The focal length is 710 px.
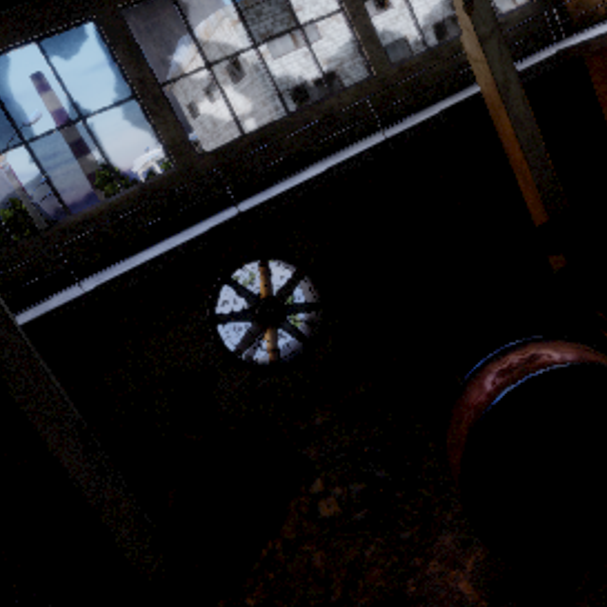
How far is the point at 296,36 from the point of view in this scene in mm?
52111

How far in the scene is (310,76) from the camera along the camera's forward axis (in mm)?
36332

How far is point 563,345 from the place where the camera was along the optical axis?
645 cm

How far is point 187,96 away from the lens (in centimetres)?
4972

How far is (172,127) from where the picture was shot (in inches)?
492

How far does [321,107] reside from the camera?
13.2 meters

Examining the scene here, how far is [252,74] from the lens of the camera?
36.1 m
